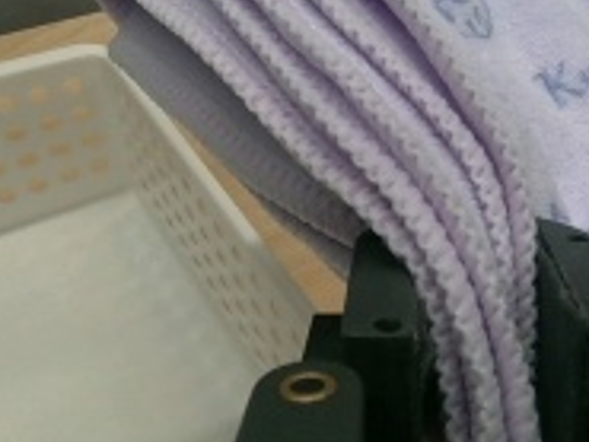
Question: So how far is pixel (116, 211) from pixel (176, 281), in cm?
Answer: 6 cm

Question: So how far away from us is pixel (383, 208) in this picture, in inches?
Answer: 3 in

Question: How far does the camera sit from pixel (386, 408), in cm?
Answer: 8 cm

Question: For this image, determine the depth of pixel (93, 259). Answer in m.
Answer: 0.35 m

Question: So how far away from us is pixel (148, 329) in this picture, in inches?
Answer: 13 in

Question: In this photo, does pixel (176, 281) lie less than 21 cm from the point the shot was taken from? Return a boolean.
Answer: false

